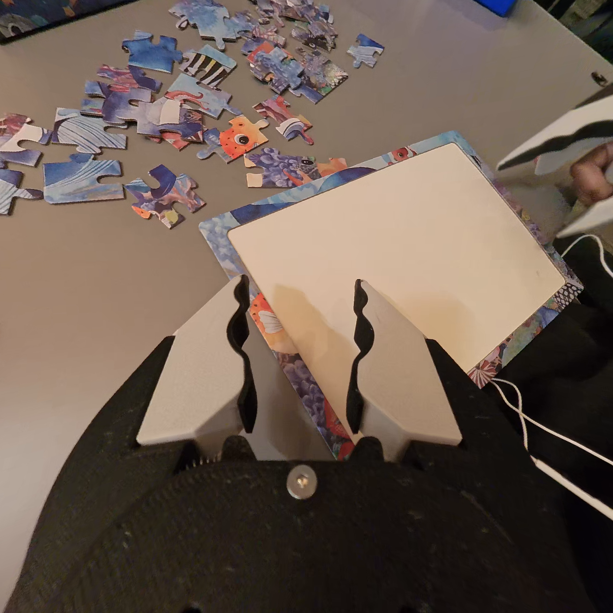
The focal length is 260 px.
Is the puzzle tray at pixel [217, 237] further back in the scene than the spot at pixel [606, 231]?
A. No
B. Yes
A
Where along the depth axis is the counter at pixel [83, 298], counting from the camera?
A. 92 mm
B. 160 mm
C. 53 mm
B
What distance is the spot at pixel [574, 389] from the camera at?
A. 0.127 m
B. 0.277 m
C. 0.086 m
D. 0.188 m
D
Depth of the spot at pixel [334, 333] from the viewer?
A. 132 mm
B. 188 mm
B
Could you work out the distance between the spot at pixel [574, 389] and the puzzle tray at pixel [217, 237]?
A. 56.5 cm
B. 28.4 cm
B
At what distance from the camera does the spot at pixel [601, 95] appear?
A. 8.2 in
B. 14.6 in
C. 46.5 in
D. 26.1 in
A
